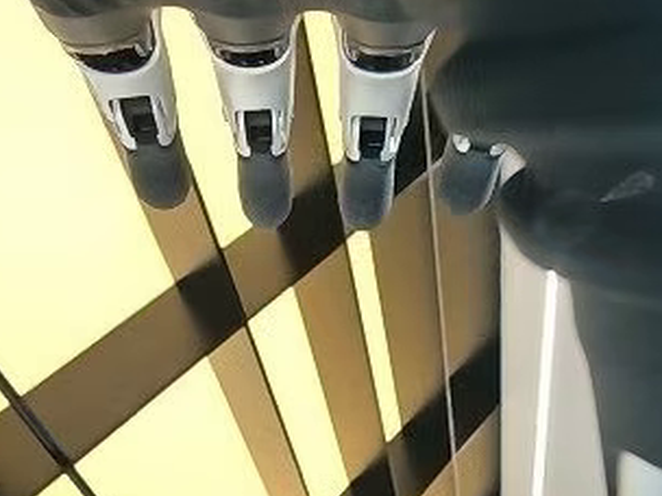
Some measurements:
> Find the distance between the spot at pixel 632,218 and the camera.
7.2 centimeters
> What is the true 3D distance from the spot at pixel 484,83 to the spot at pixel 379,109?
9.4 centimeters
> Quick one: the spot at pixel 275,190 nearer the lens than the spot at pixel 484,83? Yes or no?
No
